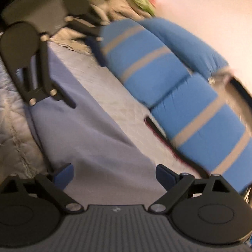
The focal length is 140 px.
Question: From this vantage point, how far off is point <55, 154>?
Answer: Roughly 17.1 cm

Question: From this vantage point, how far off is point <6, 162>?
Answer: Roughly 14.8 cm

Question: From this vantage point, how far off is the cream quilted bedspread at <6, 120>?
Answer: Roughly 17.3 cm

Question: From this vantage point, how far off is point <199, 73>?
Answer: Roughly 67.1 cm

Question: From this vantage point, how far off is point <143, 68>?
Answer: Roughly 66.1 cm

